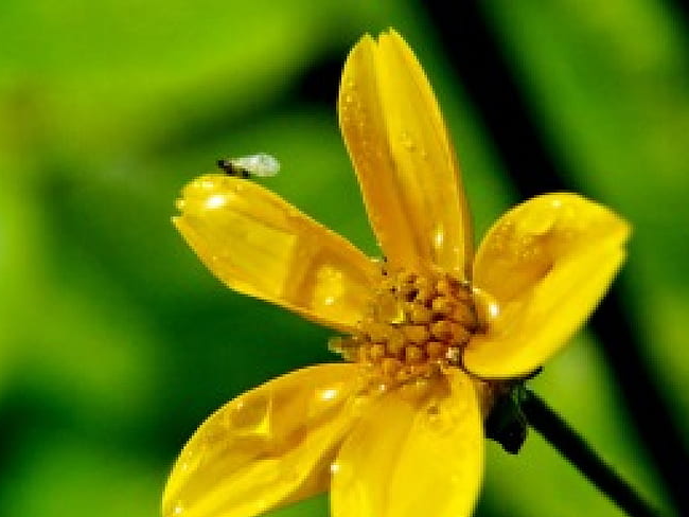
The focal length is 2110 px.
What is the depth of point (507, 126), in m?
0.135
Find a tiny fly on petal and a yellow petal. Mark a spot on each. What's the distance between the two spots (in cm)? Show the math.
Tiny fly on petal: pixel (250, 165), depth ≈ 11.1 cm
Yellow petal: pixel (404, 158), depth ≈ 9.8 cm
Offset in the image plane ≈ 0.7 cm
Depth offset = 11.1 - 9.8 = 1.3 cm
Total distance = √(offset in the image plane² + depth offset²) = √(0.7² + 1.3²) = 1.5 cm
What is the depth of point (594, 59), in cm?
13.5
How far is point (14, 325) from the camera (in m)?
0.130
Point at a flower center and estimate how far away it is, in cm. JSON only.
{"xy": [411, 327], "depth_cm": 9.8}
